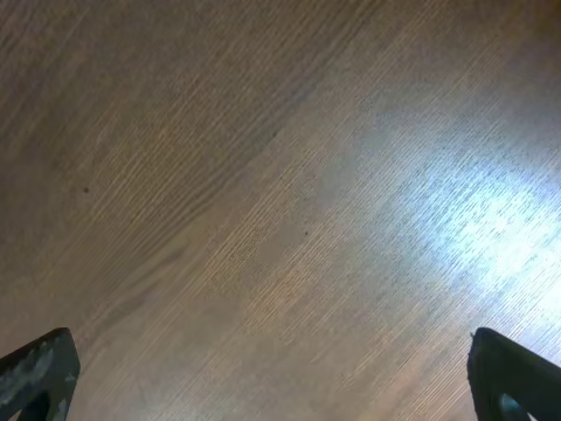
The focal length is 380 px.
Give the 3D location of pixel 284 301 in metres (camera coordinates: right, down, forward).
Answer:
(0.003, 0.074, 0.311)

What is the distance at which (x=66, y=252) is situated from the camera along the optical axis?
281mm

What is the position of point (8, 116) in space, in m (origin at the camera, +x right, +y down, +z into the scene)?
(-0.187, -0.065, 0.256)

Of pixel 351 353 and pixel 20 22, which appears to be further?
pixel 351 353

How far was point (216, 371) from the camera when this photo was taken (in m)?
0.318

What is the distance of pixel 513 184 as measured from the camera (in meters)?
0.310

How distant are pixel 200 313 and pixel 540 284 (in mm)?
296

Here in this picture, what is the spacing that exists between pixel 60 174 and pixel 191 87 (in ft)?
0.371

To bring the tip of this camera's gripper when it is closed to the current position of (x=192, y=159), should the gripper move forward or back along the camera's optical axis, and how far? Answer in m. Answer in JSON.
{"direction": "forward", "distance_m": 0.182}

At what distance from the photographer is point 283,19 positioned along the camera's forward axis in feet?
0.861

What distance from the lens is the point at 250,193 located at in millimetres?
287

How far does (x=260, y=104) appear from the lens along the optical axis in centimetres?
27.4

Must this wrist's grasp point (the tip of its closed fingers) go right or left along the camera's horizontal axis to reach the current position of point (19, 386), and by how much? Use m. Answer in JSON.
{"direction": "left", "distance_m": 0.049}

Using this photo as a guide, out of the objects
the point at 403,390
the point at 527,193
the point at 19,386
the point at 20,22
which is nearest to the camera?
the point at 19,386

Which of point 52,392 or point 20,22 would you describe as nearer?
point 52,392

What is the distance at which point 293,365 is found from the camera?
32.5cm

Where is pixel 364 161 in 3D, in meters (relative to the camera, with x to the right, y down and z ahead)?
(0.064, -0.037, 0.292)

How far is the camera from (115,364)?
306 mm

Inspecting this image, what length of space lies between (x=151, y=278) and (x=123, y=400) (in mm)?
113

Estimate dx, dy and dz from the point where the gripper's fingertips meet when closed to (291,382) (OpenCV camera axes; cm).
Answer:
(1.1, 11.5, 23.4)

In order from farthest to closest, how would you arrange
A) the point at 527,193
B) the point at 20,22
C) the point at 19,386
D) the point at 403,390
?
the point at 403,390 → the point at 527,193 → the point at 20,22 → the point at 19,386

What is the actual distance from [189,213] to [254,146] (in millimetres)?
70

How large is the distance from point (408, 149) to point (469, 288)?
0.135 meters

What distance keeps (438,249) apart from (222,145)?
0.640 ft

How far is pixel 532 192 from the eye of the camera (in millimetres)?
314

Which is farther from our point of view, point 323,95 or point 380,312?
point 380,312

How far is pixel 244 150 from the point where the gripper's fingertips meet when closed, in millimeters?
202
